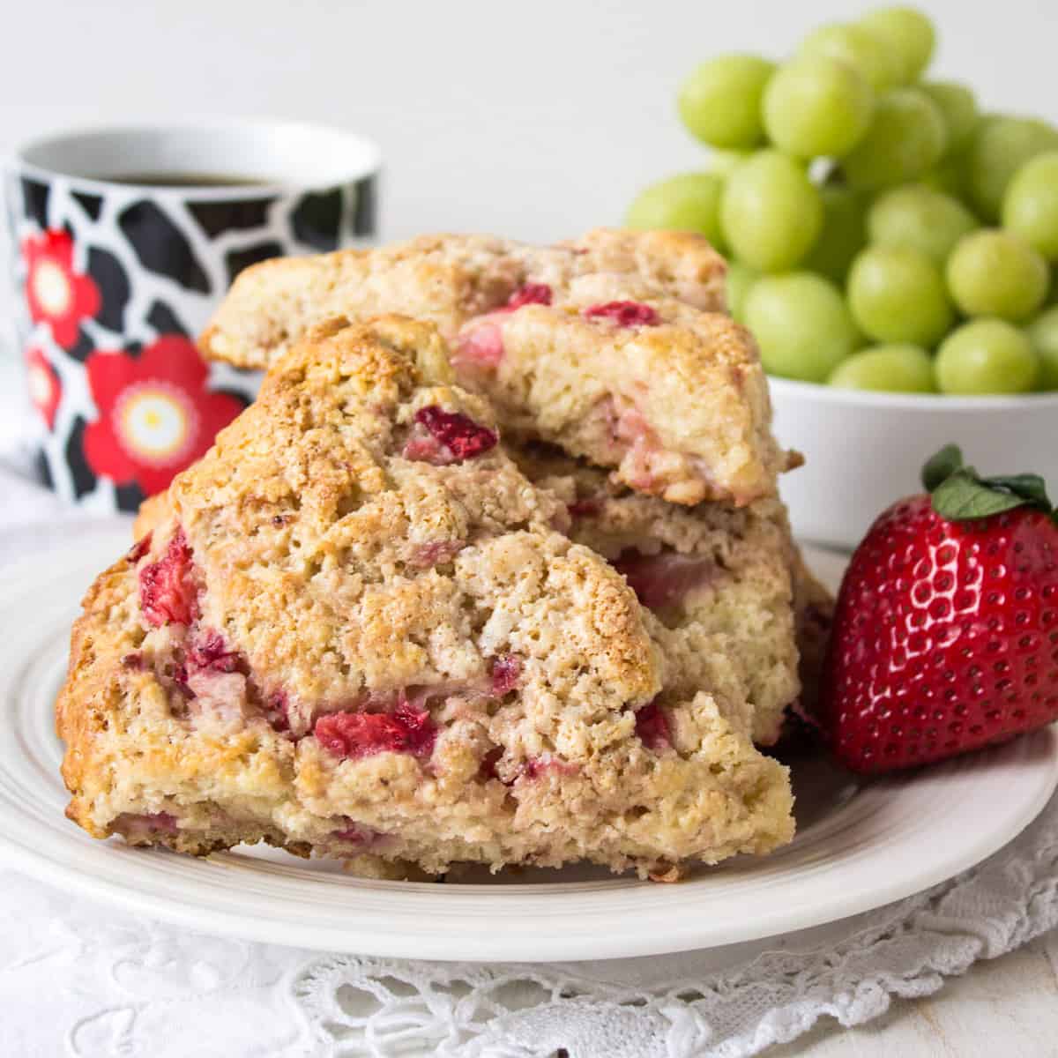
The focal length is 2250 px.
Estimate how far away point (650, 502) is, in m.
0.34
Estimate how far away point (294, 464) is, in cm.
32.0
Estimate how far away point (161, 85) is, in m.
0.63
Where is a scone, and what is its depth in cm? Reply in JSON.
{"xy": [391, 651], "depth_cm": 30.5}
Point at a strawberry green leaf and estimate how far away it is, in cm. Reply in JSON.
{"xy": [972, 497], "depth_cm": 33.8}
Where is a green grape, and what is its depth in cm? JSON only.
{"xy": [771, 212], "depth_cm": 44.6}
